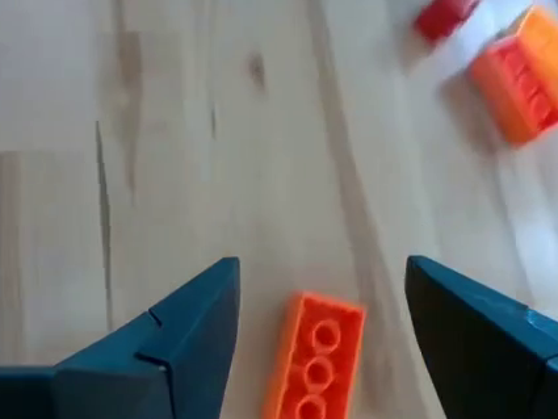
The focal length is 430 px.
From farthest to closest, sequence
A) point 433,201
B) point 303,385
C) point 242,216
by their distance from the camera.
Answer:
point 433,201, point 242,216, point 303,385

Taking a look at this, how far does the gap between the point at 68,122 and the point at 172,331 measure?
0.167 m

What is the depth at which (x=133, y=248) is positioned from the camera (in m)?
0.196

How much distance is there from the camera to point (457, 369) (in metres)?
0.085

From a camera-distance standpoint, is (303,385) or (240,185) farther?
(240,185)

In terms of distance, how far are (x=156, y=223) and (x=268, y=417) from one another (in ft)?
0.325

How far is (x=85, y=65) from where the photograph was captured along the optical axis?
0.692ft

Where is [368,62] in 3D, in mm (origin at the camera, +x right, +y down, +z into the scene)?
(54, -89, 258)

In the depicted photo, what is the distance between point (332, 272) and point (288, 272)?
24 mm

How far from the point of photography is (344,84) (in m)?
0.250

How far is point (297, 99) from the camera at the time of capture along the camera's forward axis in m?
0.238

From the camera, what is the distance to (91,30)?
0.707 ft

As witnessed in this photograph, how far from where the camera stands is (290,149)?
23.0 cm

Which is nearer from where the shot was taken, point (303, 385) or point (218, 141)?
point (303, 385)

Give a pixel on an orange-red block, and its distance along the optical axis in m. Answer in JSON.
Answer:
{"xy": [319, 367], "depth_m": 0.184}

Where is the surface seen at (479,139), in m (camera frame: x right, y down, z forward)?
(0.128, -0.044, 0.268)

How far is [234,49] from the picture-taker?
23.5 cm

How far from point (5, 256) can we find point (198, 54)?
133 millimetres
